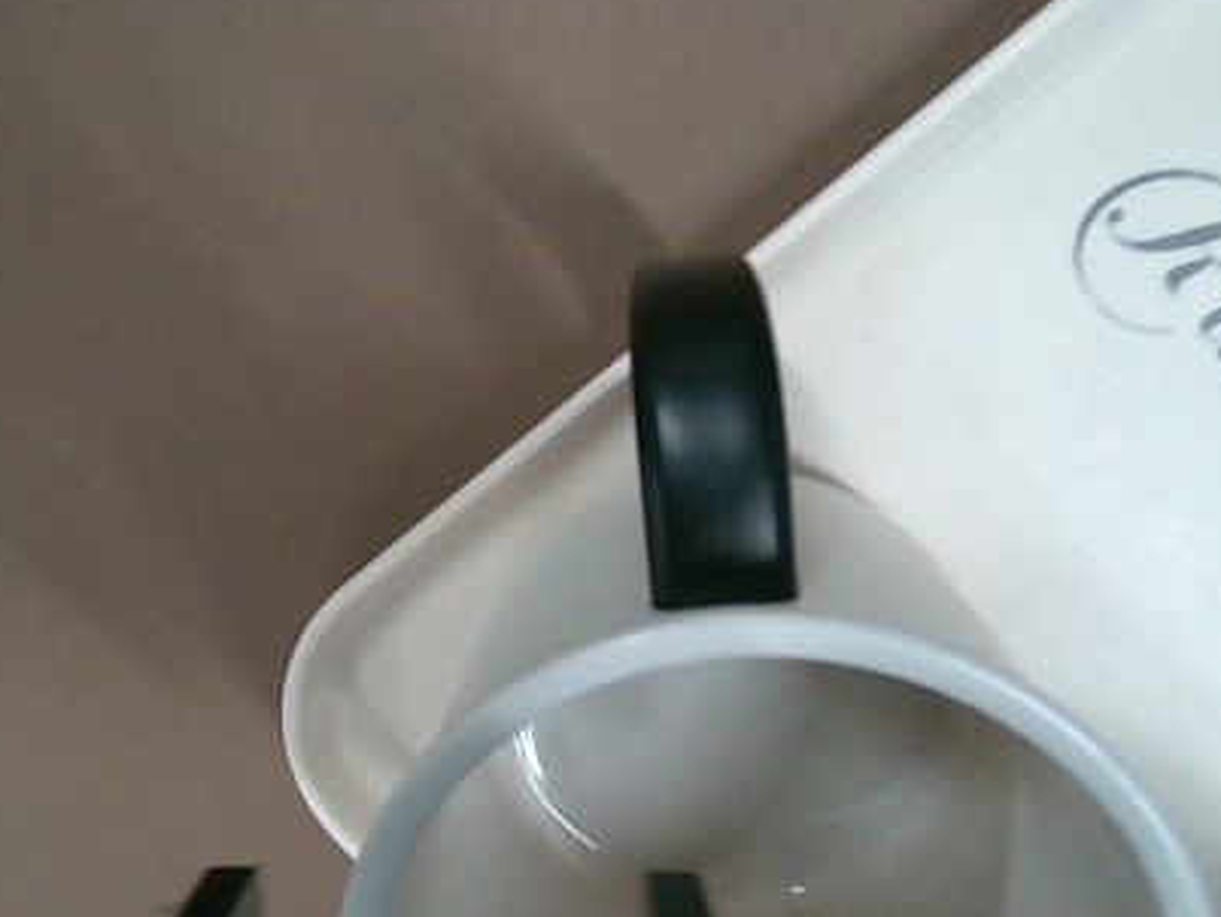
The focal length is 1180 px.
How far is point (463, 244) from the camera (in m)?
0.196
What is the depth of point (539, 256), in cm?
19.5
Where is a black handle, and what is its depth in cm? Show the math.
Pixel: (712, 423)
Edge pixels: (639, 440), (784, 426)
Apparent size = √((784 − 639)² + (440 − 426)²) = 146 px
Real size ≈ 1.5 cm
Distance = focal length × real size ÷ apparent size = 1180 × 1.5 ÷ 146 = 12.1 cm
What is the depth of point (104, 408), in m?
0.211
